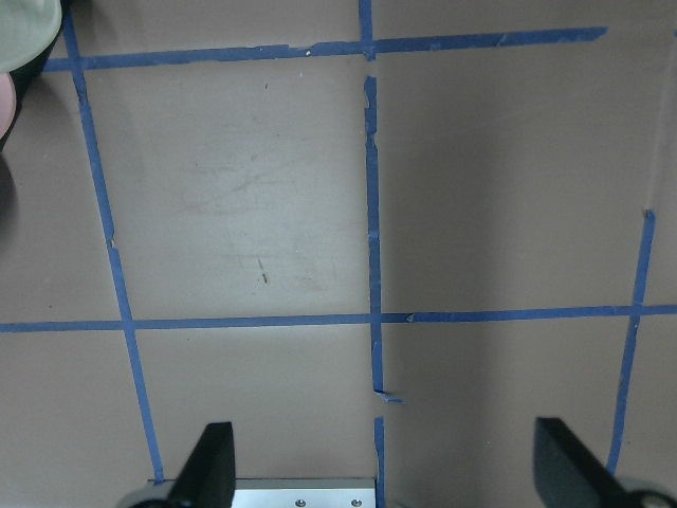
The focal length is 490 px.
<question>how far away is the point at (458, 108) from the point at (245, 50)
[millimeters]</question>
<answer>~179 millimeters</answer>
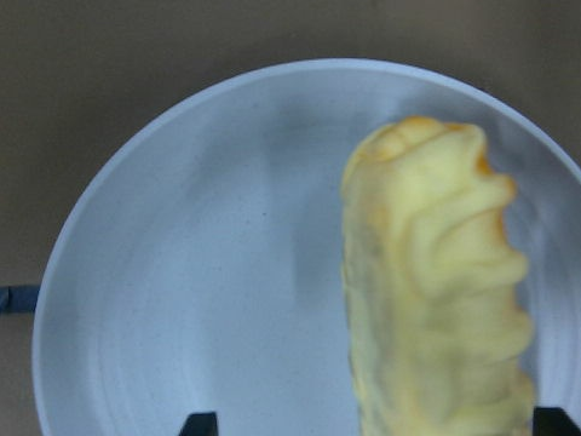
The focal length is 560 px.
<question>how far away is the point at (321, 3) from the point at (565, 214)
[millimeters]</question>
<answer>~111 millimeters</answer>
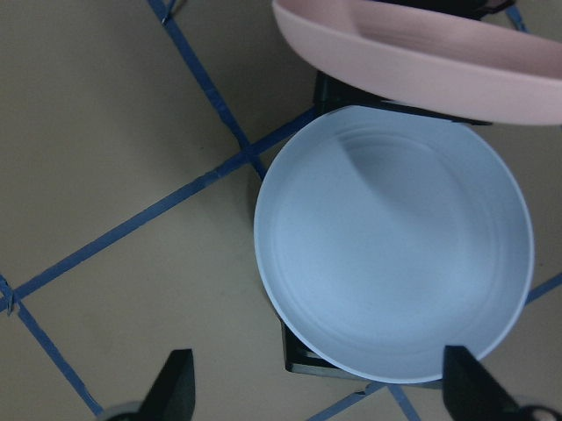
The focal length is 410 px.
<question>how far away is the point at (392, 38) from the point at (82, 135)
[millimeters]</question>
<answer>~246 millimeters</answer>
